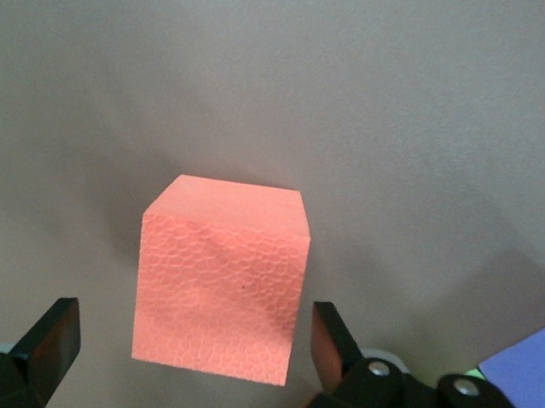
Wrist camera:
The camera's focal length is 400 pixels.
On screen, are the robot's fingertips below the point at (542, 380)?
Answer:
no
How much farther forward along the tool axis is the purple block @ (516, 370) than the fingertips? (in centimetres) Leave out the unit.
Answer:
2.0
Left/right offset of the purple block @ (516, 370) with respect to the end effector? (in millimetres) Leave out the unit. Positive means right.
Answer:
+151
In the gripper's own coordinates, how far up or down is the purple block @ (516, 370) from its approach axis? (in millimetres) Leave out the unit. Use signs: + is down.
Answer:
+34
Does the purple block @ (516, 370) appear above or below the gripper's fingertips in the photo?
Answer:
below
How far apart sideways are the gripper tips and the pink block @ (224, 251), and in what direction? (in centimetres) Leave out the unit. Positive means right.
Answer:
+1.1
